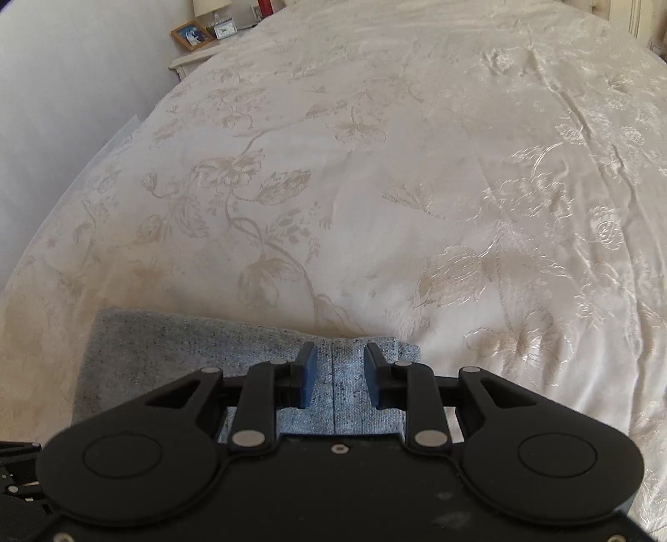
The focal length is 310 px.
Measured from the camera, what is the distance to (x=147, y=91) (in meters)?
1.107

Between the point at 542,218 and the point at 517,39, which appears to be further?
the point at 517,39

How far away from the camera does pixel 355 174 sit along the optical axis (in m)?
0.304

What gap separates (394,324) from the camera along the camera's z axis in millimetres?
217

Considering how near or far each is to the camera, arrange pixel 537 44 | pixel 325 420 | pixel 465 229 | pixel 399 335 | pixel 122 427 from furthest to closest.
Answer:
pixel 537 44 → pixel 465 229 → pixel 399 335 → pixel 325 420 → pixel 122 427

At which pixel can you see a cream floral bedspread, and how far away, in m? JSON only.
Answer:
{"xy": [375, 166], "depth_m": 0.307}

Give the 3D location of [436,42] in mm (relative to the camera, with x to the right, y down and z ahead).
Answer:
(213, -519, 526)

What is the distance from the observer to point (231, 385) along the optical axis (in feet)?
0.277

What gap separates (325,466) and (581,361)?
22.6 centimetres

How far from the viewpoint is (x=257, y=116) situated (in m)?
0.420

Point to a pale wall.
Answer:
[62, 104]

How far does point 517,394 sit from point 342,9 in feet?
3.986

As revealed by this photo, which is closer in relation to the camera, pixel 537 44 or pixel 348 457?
pixel 348 457

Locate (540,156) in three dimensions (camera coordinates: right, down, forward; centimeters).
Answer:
(23.7, -14.0, 29.1)

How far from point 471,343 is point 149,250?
0.333 metres

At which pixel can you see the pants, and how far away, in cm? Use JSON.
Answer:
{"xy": [166, 355], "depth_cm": 18.1}

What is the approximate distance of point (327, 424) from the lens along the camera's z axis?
15.1 cm

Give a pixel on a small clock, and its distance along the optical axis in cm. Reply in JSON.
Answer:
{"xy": [225, 29], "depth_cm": 109.8}

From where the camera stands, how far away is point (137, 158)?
43.3cm

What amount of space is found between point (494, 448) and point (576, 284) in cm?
23.3

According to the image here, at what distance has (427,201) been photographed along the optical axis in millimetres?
271
